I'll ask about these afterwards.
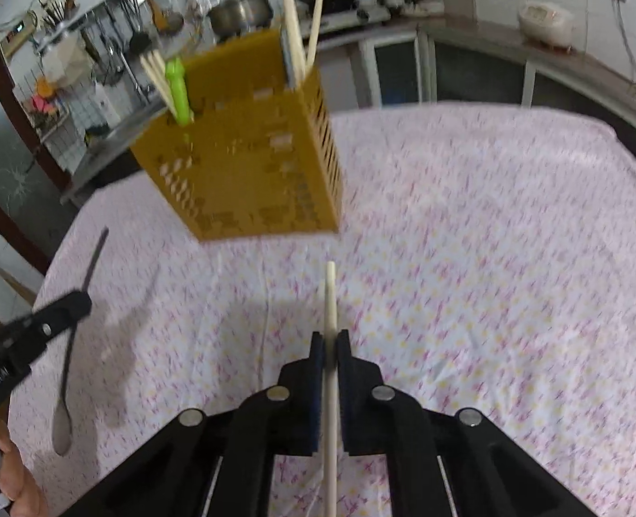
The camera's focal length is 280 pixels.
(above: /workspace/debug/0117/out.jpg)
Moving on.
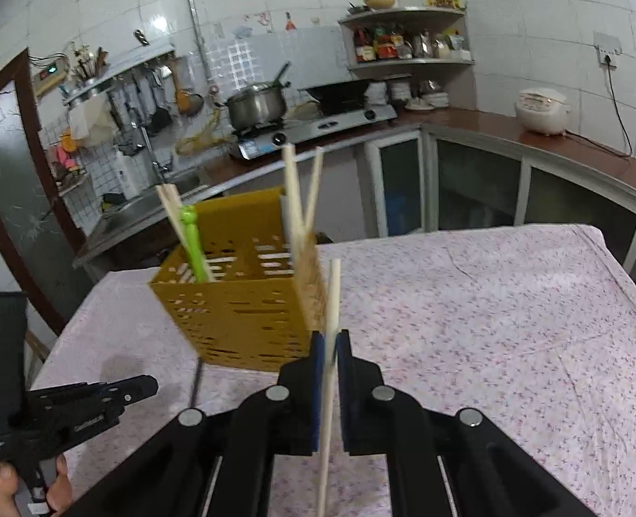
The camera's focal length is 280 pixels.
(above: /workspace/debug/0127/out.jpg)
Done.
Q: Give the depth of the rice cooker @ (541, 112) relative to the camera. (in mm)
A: 737 millimetres
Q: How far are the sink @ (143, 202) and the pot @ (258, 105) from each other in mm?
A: 615 millimetres
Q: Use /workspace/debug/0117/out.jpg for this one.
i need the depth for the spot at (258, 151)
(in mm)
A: 185 millimetres
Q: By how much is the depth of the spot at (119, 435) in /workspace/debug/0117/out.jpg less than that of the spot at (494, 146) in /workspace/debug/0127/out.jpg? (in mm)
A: 685 millimetres
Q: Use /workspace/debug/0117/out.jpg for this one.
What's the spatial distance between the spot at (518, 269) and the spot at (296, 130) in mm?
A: 192 millimetres
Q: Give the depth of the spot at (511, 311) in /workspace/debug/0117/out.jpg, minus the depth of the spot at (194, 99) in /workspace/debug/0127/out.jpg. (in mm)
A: -955 millimetres
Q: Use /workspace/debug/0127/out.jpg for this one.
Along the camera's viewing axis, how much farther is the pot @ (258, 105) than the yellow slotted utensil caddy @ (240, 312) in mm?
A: 745 millimetres
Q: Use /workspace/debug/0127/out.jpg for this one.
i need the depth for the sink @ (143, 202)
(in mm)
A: 1013 millimetres
